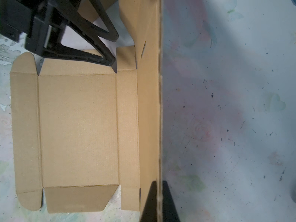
Input: does the paper box at (78, 130) sit further than 20in away from the lens
A: No
B: Yes
Output: A
Input: Q: distance between the spot at (67, 167) and the spot at (220, 61)?
A: 2.9in
B: 6.3in
C: 1.3in
D: 13.7in
Output: D
Input: I'm wondering how far the spot at (214, 167) is from the paper box at (78, 130).
A: 10.4in
B: 6.6in
Output: A
Input: Tell me the distance from the viewpoint to the spot at (16, 82).
A: 47.2in
B: 10.1in
C: 102.0in
D: 21.8in
Output: B
Input: I'd like the distance from the camera to the spot at (67, 167).
A: 3.2in
B: 5.5in
C: 9.4in
D: 16.2in
Output: C
